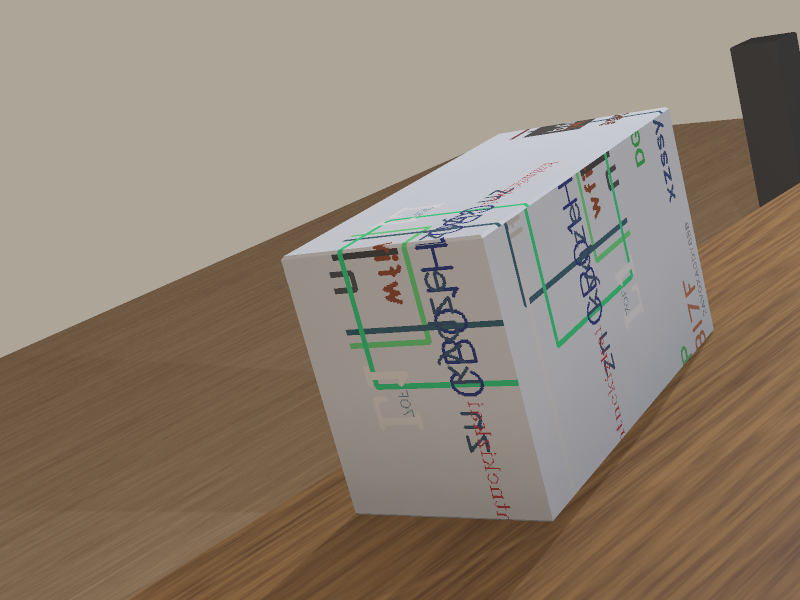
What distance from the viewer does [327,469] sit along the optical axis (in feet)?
9.542

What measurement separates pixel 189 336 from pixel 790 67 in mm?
2224

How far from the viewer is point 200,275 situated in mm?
5324

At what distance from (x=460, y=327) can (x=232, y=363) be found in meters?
3.674

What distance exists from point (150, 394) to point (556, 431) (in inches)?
142.79

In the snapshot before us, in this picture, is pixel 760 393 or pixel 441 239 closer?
pixel 441 239

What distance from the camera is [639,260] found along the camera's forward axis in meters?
0.371

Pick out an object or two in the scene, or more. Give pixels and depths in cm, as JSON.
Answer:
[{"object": "box", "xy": [504, 318], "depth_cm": 30.4}]

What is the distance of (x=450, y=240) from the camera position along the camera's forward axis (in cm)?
30.3

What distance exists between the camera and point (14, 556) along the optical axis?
2.898m

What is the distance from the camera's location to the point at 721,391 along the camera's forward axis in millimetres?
369

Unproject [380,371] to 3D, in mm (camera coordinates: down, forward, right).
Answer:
(19, 329, -5)

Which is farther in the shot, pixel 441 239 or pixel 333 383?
pixel 333 383

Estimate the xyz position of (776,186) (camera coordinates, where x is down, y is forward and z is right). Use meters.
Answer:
(-0.296, 3.283, 0.981)

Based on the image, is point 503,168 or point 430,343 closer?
point 430,343

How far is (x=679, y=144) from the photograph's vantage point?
533.6 centimetres

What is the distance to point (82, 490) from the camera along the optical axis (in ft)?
10.493

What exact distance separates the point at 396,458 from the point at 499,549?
41 millimetres
